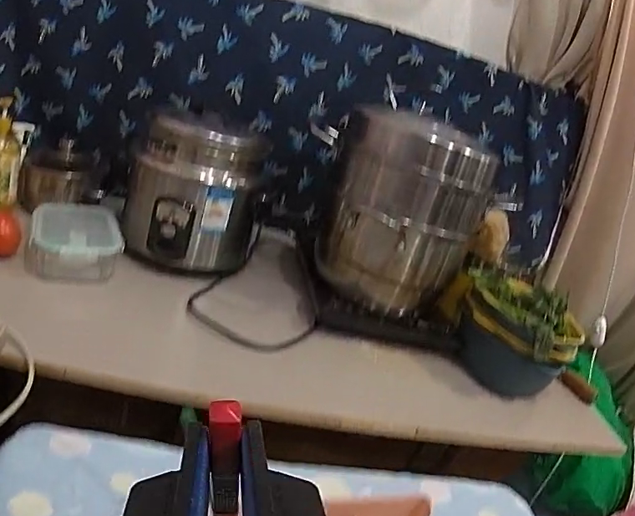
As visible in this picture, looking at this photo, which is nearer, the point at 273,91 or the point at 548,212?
the point at 273,91

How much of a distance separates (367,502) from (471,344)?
544 mm

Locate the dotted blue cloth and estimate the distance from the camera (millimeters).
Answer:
(54, 496), 424 millimeters

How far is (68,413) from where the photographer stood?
0.67 meters

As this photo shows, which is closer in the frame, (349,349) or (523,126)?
(349,349)

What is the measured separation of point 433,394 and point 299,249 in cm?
48.1

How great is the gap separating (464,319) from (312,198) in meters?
0.47

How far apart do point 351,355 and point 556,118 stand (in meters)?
0.81

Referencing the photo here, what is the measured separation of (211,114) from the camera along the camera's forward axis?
2.945ft

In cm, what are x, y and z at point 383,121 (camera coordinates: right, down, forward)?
(10.9, -21.5, 79.2)

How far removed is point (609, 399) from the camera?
108.2cm

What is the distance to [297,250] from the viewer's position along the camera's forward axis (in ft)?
3.80

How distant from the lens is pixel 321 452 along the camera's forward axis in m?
0.74

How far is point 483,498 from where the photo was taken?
0.62 m

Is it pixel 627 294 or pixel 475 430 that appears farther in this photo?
pixel 627 294

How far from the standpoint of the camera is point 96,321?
0.67 m

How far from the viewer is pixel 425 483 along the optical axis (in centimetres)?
61.5

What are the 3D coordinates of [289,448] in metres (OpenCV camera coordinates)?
(-0.035, 0.277, 0.716)
